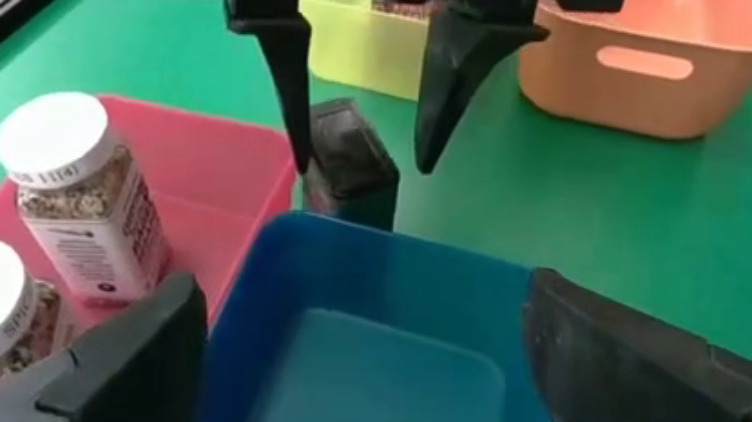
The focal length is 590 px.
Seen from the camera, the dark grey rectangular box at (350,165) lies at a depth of 0.249 metres.
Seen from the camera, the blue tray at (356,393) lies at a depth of 0.269 metres.
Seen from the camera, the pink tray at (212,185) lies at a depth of 0.326 metres.
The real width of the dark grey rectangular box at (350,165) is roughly 0.036 metres.
